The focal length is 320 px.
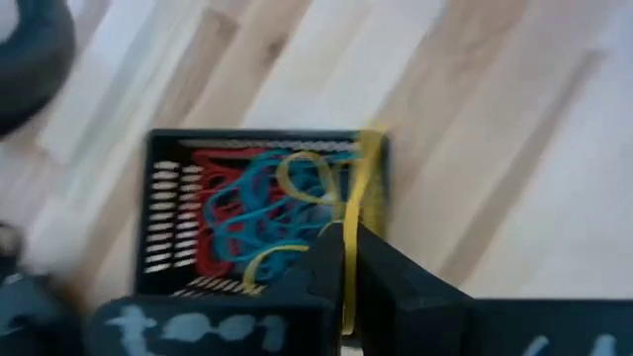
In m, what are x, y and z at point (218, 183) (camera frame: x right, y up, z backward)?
(-0.071, -0.002, -0.226)

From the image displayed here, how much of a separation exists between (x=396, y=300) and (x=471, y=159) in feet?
0.567

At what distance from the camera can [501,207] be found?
200mm

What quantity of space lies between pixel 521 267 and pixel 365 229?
15.2 cm

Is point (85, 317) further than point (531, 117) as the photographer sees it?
Yes

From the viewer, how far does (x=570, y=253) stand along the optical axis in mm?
190

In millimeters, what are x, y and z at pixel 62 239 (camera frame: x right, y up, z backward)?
(-228, -52, -283)

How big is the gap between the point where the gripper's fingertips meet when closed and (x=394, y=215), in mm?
114

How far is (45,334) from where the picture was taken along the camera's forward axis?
252 mm

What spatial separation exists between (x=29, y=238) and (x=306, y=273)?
34.7cm

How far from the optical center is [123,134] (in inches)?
10.83

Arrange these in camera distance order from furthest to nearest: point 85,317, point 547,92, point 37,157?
point 37,157
point 85,317
point 547,92

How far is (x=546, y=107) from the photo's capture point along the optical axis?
198 millimetres

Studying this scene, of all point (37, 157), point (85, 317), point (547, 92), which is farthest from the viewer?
point (37, 157)

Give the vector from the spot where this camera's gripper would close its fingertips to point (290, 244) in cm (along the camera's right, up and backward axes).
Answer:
(-2.9, -2.3, -10.2)

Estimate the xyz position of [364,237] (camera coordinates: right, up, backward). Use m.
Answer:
(0.013, -0.016, -0.091)

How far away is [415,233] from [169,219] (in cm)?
16.7

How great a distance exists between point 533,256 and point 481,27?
15.1 centimetres

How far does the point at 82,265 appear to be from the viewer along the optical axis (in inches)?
10.87

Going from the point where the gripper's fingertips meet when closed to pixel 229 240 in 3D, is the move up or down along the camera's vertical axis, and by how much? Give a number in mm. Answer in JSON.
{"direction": "down", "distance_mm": 23}

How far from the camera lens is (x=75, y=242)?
0.279 metres

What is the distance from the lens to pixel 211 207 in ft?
0.747

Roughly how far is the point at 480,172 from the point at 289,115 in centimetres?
13.7

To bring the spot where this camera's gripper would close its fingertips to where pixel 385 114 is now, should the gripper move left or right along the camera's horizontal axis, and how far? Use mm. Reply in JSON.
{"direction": "right", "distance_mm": 36}

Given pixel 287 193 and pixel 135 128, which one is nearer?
pixel 287 193

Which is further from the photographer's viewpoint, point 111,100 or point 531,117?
point 111,100

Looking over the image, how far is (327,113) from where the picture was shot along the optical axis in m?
0.232
